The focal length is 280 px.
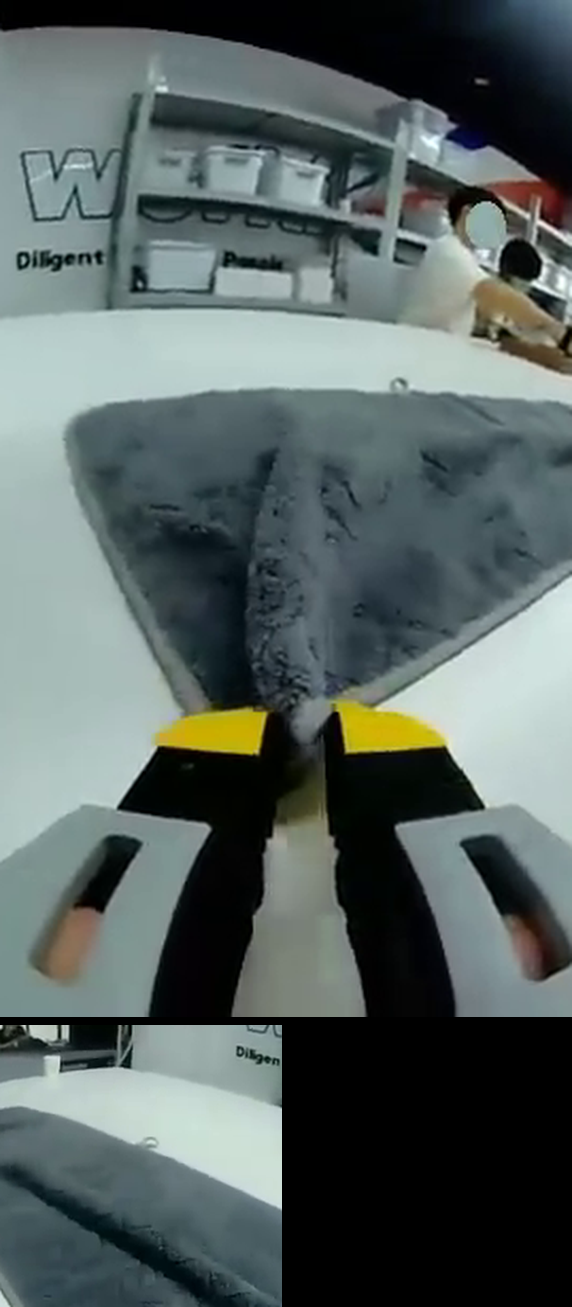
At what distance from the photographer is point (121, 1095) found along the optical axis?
2.712 ft

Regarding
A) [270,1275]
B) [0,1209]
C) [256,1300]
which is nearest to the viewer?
[256,1300]

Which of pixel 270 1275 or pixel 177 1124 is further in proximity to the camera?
pixel 177 1124

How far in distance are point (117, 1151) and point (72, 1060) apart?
2.507 m

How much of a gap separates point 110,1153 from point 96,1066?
2.761m

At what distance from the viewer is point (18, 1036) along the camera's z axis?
9.317 ft

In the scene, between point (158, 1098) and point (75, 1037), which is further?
point (75, 1037)

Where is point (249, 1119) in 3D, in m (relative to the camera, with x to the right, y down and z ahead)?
(0.311, -0.133, 0.755)

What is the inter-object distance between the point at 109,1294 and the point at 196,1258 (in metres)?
0.084

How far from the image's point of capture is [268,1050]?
2361mm

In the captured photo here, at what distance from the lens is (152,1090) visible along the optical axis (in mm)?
934

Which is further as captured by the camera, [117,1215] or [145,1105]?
[145,1105]

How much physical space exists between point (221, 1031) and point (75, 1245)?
285.3cm

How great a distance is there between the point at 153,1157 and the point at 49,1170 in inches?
6.12

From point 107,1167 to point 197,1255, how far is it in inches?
7.29

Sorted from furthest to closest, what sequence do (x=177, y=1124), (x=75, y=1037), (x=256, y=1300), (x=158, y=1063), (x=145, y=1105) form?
(x=75, y=1037), (x=158, y=1063), (x=145, y=1105), (x=177, y=1124), (x=256, y=1300)

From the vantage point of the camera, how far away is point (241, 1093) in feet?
8.742

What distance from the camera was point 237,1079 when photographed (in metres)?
2.639

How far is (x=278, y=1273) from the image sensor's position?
0.233 meters

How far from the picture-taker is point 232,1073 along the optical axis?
8.686 feet

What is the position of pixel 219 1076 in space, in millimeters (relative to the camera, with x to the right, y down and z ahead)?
(820, -923, 2731)

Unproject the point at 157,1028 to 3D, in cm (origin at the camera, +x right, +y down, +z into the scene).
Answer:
(22.5, -149.2, 280.1)

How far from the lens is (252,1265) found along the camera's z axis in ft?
0.787
